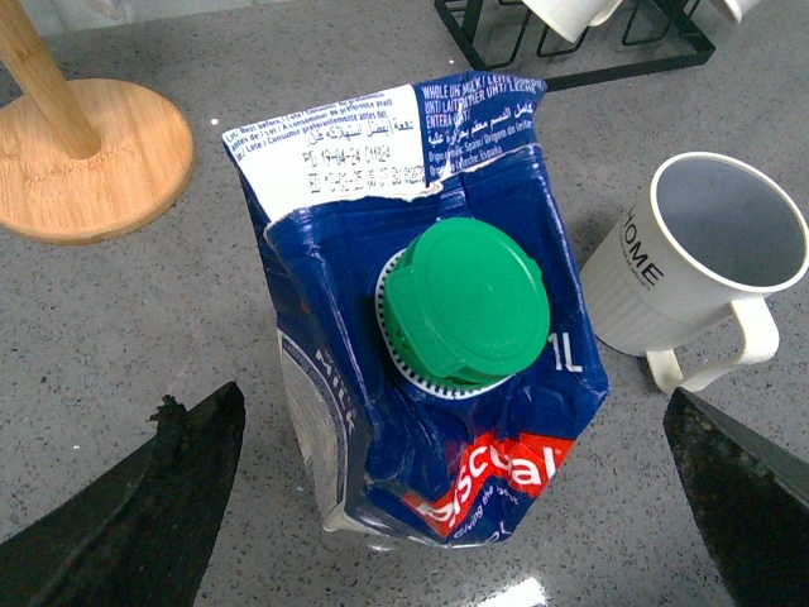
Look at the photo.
Question: If the arm must approach the green cap seen at 464,302 from the side without crossing over the wooden mug tree in the image, should it come from the left or right?
Answer: Right

Question: If the column index for the cup were accidentally copied from the wooden mug tree, would it be too large or too small, with columns numbered left to right?
Answer: Too small

Question: Which piece, left or right, would the green cap seen at 464,302 land in if the picture were sliced top to bottom at a point between the cup and the green cap seen at 464,302?
Answer: Left

Question: Suppose someone insists the cup is not farther from the camera than the green cap seen at 464,302. Are they right or wrong?
Answer: Wrong

Question: If I tell someone to run a cable straight from the camera to one object, which needs less cable, the green cap seen at 464,302 or the wooden mug tree?
Answer: The green cap

